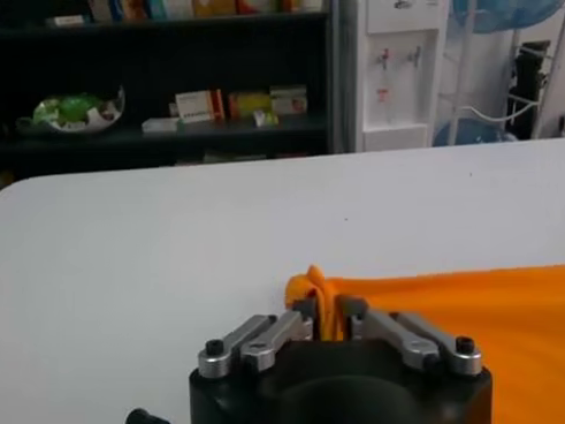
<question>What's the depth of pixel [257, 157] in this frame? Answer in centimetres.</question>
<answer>174.3 cm or so.</answer>
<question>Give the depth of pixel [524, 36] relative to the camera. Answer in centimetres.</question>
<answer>Pixel [524, 36] sits about 152.8 cm away.</answer>
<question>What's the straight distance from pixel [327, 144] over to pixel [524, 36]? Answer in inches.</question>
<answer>Around 37.4 in.</answer>
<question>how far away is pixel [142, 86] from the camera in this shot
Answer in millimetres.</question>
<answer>1606 mm or so.</answer>
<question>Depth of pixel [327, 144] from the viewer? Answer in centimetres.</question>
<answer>Close to 170.7 cm.</answer>
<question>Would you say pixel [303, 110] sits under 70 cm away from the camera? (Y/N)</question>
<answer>N</answer>
